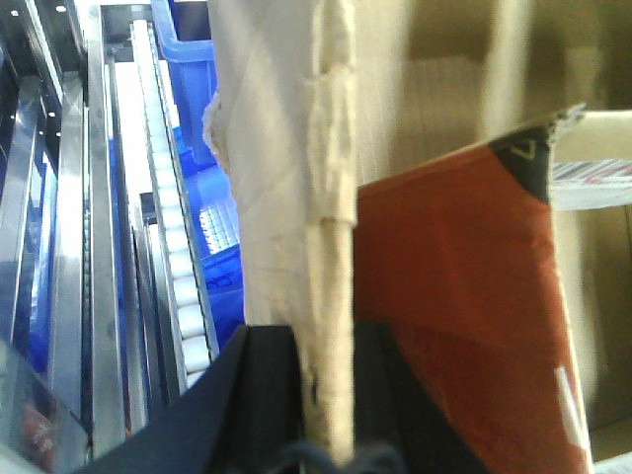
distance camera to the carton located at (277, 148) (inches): 4.5
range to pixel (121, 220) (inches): 20.5
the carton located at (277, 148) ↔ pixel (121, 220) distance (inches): 17.7
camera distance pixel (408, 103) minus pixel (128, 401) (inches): -4.2
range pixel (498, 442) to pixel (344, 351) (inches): 3.7
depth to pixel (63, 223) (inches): 20.8
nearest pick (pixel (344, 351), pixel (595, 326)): pixel (344, 351)
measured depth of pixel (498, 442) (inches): 5.8
